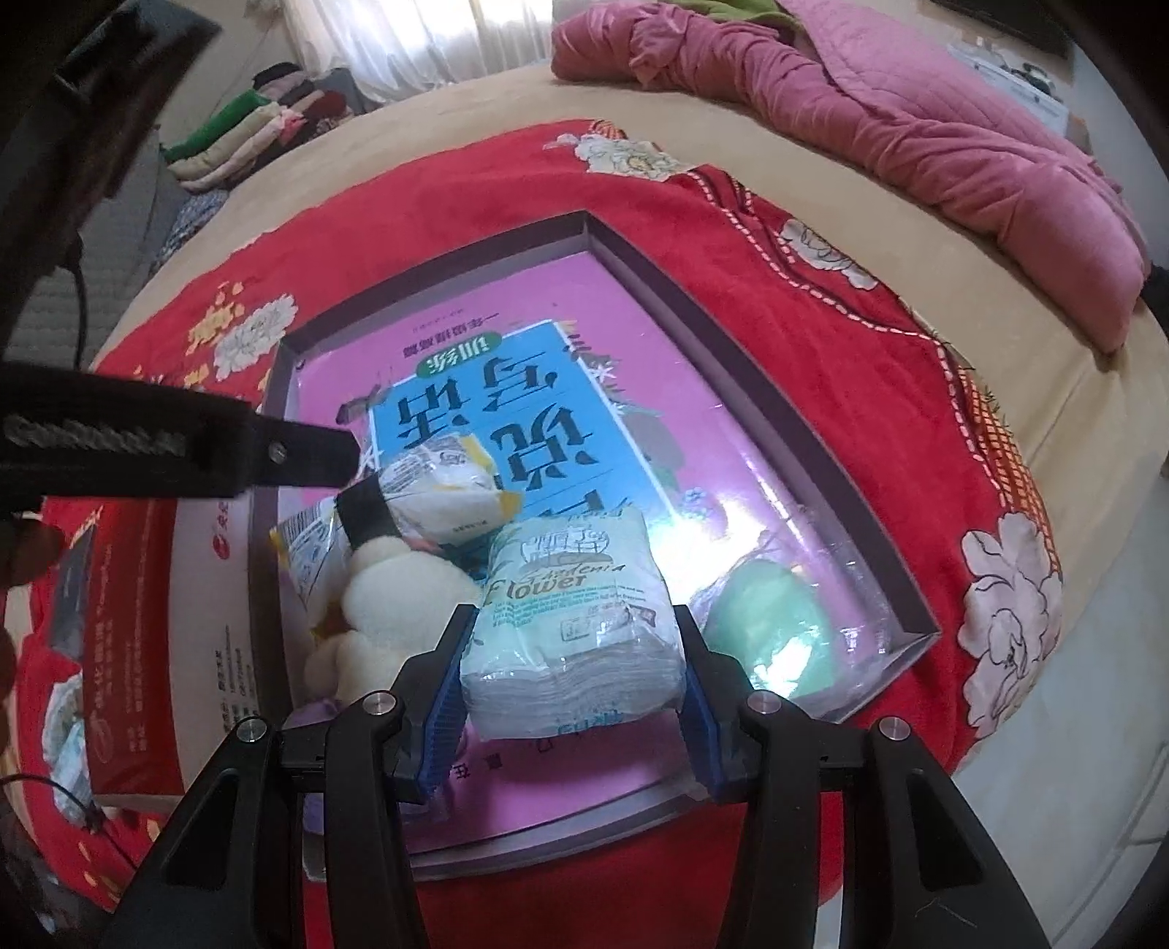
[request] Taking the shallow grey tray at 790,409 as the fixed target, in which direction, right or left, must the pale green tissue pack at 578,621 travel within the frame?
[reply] right
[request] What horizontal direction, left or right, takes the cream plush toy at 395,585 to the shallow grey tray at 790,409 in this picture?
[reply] right
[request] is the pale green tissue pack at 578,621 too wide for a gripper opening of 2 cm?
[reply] Yes.
